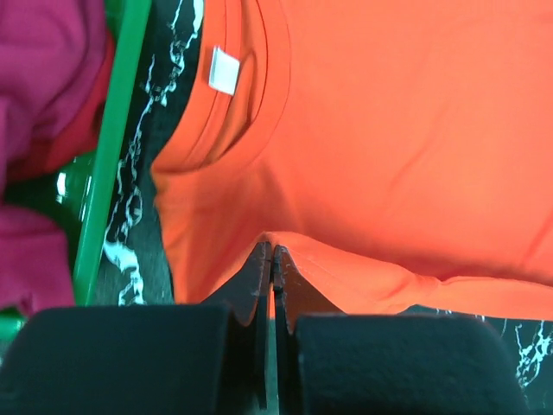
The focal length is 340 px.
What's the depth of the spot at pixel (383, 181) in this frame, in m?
About 0.323 metres from the camera.
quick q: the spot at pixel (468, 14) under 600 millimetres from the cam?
Yes.
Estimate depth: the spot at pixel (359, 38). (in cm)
Approximately 29.5 centimetres.
